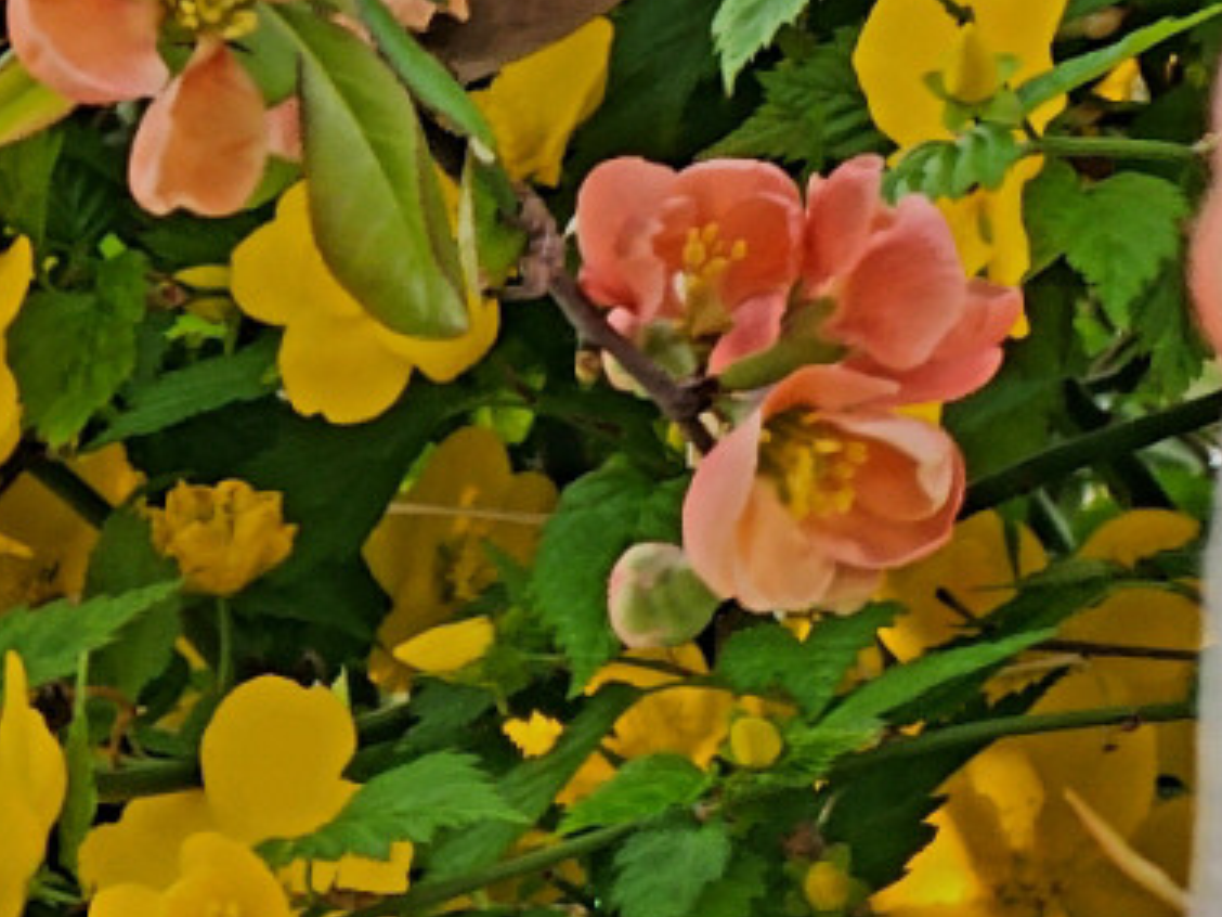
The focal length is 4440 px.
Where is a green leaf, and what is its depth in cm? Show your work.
Location: (375, 186)
Endpoints: (313, 14), (427, 336)
Size in pixels = sqrt((427 - 313)**2 + (336 - 14)**2) = 342 px
True size ~ 3.4 cm
Depth = focal length * true size / size in pixels = 4440 * 3.4 / 342 = 44.1 cm
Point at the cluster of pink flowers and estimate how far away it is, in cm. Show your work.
Location: (797, 369)
Endpoints: (732, 160), (862, 603)
Size in pixels = sqrt((862 - 732)**2 + (603 - 160)**2) = 462 px
True size ~ 5.1 cm
Depth = focal length * true size / size in pixels = 4440 * 5.1 / 462 = 49.0 cm
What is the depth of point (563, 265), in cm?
49.6
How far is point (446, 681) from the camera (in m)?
0.63
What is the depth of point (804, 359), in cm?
49.2
